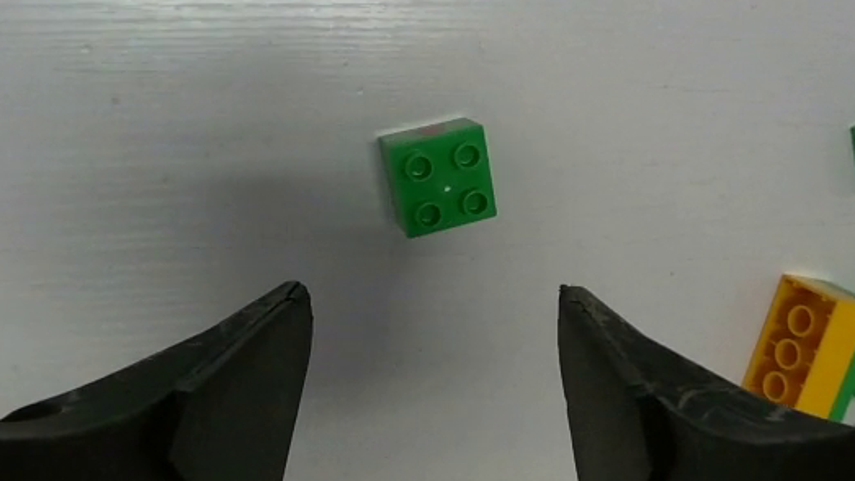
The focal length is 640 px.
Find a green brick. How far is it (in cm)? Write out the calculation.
Pixel: (437, 164)
Opposite edges: (429, 127), (452, 226)
Size in the image = √((452 − 429)² + (226 − 127)²) = 102 px
Real size ≈ 3.3 cm
Depth = focal length × real size ÷ size in the image = 640 × 3.3 ÷ 102 = 20.7 cm
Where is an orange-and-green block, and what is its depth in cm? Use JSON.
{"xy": [821, 331], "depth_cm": 26.5}
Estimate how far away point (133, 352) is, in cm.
21.6
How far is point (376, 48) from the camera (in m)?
0.210
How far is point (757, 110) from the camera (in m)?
0.258
